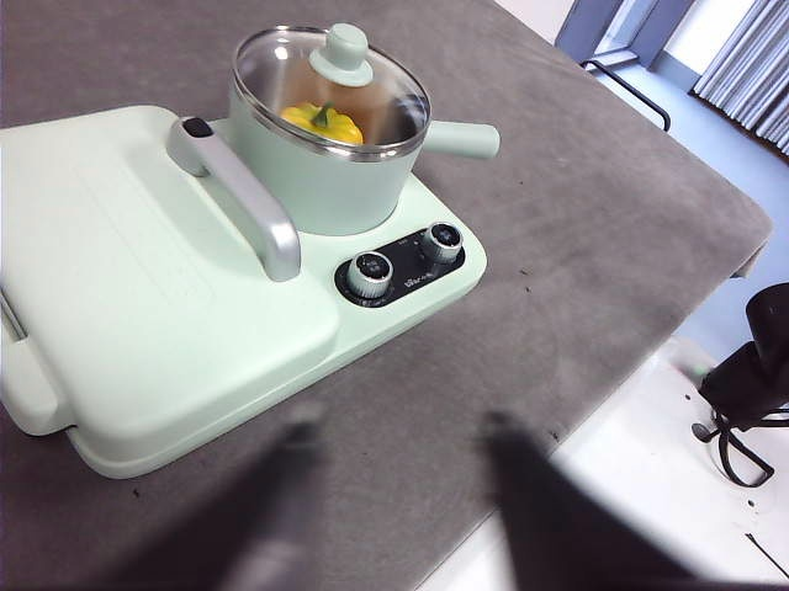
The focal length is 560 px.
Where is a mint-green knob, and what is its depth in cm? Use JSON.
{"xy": [340, 62], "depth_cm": 41.2}
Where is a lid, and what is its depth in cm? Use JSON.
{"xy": [286, 67], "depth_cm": 45.2}
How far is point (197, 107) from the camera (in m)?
0.60
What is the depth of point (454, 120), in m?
0.74
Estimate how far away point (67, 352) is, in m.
0.31
